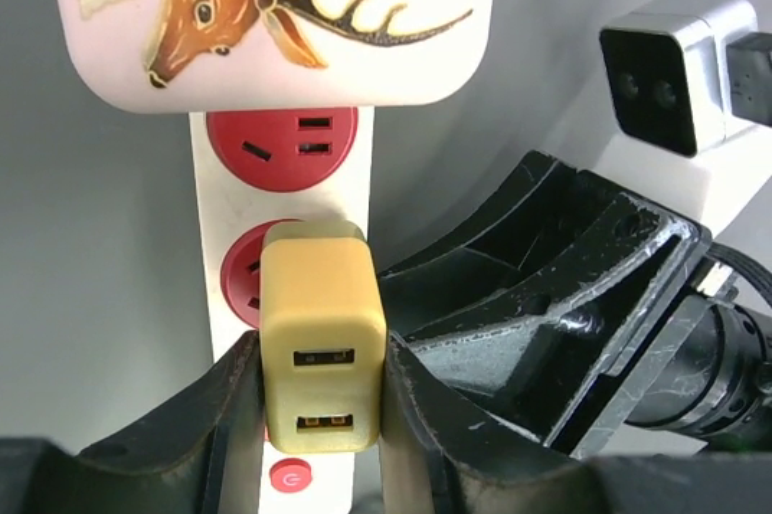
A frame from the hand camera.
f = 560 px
The breadth of the yellow plug at x=321, y=317 is about 27 mm.
The length of the yellow plug at x=321, y=317 is about 57 mm.
The nearer to the camera, of the yellow plug at x=321, y=317 and the white power strip at x=306, y=490, is the yellow plug.
